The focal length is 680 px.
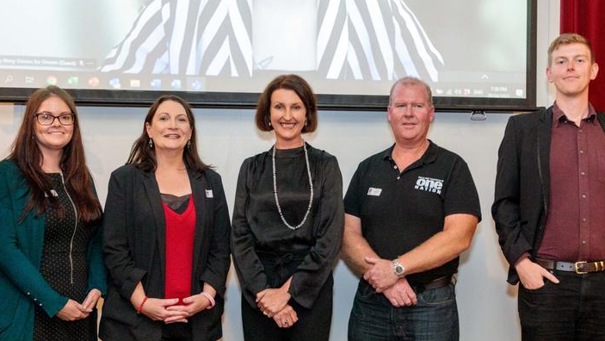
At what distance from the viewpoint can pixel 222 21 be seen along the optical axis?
10.4ft

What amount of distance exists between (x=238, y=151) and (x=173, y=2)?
2.47 feet

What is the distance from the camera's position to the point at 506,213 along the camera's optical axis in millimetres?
2615

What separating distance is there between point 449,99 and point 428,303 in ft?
3.61

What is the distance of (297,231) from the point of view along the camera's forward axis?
2.55 meters

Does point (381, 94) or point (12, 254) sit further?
point (381, 94)

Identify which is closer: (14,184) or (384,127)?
(14,184)

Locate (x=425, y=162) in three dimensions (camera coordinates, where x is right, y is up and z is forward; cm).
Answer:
(49, 3, 266)

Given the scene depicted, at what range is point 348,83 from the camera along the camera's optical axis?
3.23 m

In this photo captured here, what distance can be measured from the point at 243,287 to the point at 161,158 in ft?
1.88

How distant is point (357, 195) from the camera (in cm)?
277

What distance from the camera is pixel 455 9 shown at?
10.7 ft

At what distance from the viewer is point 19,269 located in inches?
89.6

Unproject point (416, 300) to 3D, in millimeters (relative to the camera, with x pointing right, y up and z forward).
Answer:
(432, -491, 2565)

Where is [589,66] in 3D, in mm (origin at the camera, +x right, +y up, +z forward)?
(1112, 401, 2567)

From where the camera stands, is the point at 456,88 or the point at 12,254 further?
the point at 456,88

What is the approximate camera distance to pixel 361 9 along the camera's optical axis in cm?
323

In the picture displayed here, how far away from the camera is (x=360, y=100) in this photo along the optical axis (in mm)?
3214

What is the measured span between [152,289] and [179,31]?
127 centimetres

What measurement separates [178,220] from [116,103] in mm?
880

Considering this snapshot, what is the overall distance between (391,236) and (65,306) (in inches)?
46.8
